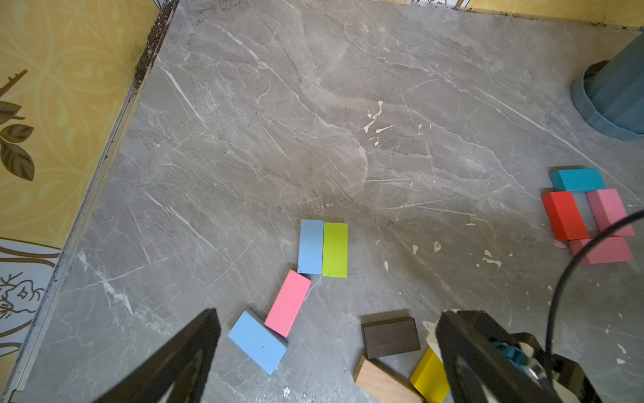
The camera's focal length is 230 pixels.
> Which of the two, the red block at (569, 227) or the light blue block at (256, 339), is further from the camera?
red block
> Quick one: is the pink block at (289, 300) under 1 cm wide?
No.
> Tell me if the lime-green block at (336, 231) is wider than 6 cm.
No.
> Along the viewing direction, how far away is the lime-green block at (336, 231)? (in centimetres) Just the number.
27.9
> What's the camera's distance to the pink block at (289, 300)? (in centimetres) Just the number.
25.4
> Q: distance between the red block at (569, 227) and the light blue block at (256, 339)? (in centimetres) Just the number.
41.1
